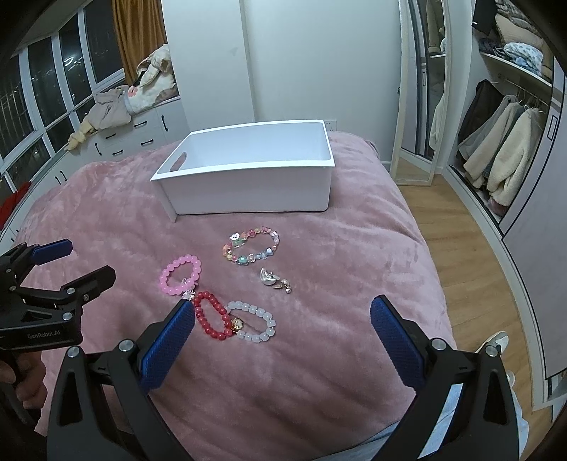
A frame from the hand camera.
[INFO] farther item, pixel [184, 193] vs pixel [169, 299]: pixel [184, 193]
[INFO] pixel [464, 175] depth value: 1.142 m
[INFO] less depth (pixel [247, 164] vs pixel [431, 321]): pixel [431, 321]
[INFO] pixel [267, 377] distance from lens: 0.206 m
[INFO] pixel [311, 319] distance from viewpoint: 0.241 m
